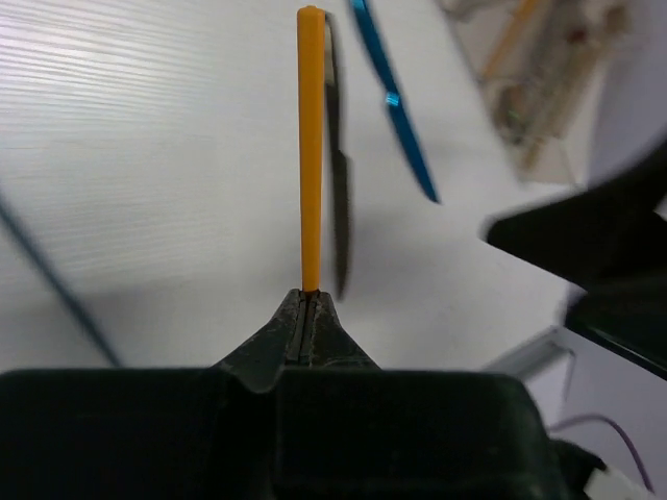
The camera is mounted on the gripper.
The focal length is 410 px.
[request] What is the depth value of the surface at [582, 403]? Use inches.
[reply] 29.2
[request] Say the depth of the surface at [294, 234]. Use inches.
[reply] 12.0
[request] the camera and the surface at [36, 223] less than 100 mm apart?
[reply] Nope.
